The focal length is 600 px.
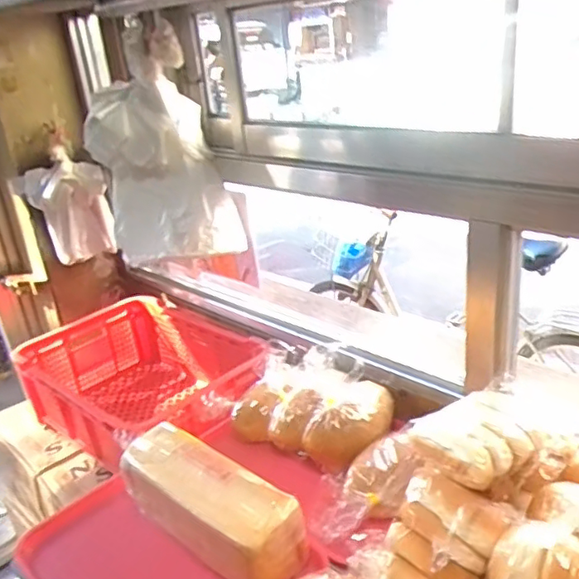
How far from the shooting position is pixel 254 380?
114.1 cm

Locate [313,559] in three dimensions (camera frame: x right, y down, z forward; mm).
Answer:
(33, 375, 819)

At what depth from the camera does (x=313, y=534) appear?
82.4 cm

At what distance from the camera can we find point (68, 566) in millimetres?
935

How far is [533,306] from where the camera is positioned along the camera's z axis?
2042 mm

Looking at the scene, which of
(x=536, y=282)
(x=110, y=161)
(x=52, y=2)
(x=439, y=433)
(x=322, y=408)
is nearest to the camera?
(x=439, y=433)

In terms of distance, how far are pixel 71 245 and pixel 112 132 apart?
0.438 metres

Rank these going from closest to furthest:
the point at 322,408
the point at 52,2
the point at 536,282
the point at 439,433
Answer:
the point at 439,433, the point at 322,408, the point at 52,2, the point at 536,282

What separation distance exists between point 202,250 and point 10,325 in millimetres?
837

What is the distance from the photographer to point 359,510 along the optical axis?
33.90 inches

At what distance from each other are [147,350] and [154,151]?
623mm

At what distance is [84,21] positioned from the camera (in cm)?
151.0

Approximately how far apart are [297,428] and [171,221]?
46.1cm

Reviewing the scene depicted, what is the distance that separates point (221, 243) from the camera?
119.4 centimetres

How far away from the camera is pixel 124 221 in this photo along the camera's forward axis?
1.230 metres

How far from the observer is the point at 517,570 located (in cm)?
63.3

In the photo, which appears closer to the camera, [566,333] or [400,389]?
[400,389]

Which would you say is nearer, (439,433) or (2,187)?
(439,433)

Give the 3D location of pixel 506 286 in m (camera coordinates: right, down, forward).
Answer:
(0.313, -0.005, 0.854)

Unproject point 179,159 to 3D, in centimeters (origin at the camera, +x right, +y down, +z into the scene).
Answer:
(-21.2, -25.0, 115.5)

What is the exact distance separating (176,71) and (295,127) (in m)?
0.254

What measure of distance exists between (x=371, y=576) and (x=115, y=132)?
2.921 feet

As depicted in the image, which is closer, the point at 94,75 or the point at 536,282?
the point at 94,75
